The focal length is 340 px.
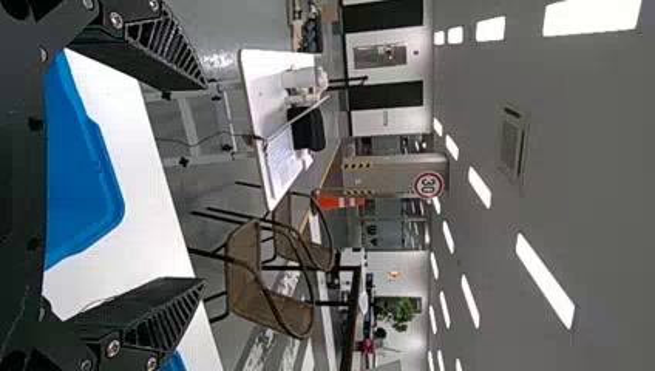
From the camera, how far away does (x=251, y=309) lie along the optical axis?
1646 mm

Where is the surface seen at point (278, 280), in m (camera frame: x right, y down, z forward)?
(-0.522, 1.026, 3.554)

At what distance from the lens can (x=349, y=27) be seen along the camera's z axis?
28.156ft

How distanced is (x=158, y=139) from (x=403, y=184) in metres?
7.18

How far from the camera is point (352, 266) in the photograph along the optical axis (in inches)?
93.85

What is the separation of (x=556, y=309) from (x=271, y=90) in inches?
129.87

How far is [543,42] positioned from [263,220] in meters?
3.19

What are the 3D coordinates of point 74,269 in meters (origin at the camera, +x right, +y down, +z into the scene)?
(-0.319, 0.108, 0.418)

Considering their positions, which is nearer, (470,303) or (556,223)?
(556,223)

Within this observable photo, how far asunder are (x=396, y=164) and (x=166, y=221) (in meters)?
7.98

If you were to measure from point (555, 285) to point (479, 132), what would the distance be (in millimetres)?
2930

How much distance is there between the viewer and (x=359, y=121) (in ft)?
31.97

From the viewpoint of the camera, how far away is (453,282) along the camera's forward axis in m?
8.02

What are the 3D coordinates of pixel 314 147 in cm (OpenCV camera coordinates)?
(-6.4, -17.3, 158.4)

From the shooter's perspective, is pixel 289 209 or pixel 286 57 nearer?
pixel 286 57

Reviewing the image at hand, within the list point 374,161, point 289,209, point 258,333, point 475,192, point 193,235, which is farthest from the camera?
point 374,161

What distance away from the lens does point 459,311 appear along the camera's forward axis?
741.2 centimetres

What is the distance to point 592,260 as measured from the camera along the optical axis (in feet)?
8.58

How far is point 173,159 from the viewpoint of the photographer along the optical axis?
1.38 metres

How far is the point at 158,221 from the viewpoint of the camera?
22.77 inches

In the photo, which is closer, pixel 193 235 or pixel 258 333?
pixel 193 235

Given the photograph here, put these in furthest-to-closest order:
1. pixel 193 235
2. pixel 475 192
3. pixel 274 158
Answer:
pixel 475 192
pixel 193 235
pixel 274 158

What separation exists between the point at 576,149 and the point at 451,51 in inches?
200.63
